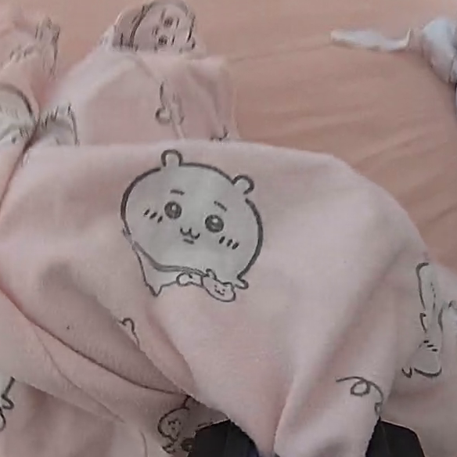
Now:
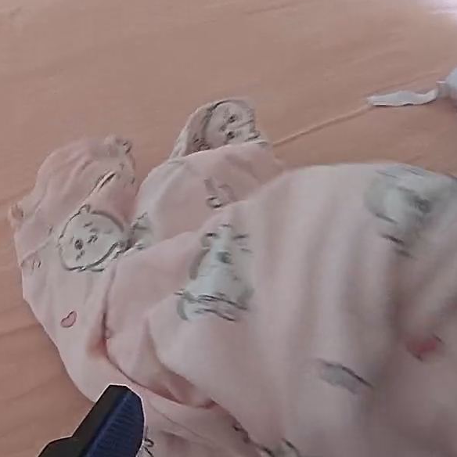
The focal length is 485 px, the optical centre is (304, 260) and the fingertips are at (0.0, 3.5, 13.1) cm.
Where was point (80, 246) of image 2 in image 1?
out of view
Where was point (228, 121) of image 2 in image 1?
[163, 24]
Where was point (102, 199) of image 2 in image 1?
[15, 73]
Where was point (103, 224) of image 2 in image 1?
[8, 102]
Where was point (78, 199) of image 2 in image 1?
out of view
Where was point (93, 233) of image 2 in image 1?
out of view
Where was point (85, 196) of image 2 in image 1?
out of view
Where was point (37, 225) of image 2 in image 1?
out of view
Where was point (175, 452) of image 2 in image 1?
[36, 422]
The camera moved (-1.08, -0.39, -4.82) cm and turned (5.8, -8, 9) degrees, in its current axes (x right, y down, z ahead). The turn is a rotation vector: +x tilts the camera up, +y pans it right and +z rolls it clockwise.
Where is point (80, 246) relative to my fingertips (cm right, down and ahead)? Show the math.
In image 1: out of view, so can't triangulate
Depth ≈ 23.9 cm
Right of the camera ≈ -11.9 cm
Down from the camera ≈ -0.8 cm
Offset = (right, down, depth) − fingertips = (-11.9, -0.8, 23.9) − (0.0, 3.5, 13.1) = (-11.9, -4.3, 10.8) cm
Would the fingertips close on that exact spot? no
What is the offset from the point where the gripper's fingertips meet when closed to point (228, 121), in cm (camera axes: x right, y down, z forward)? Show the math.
In image 1: (163, 24)
Lens distortion: too large to triangulate
Depth ≈ 30.2 cm
Right of the camera ≈ -4.9 cm
Down from the camera ≈ -9.0 cm
Offset = (right, down, depth) − fingertips = (-4.9, -9.0, 30.2) − (0.0, 3.5, 13.1) = (-4.9, -12.5, 17.1) cm
Would the fingertips close on that exact spot? no
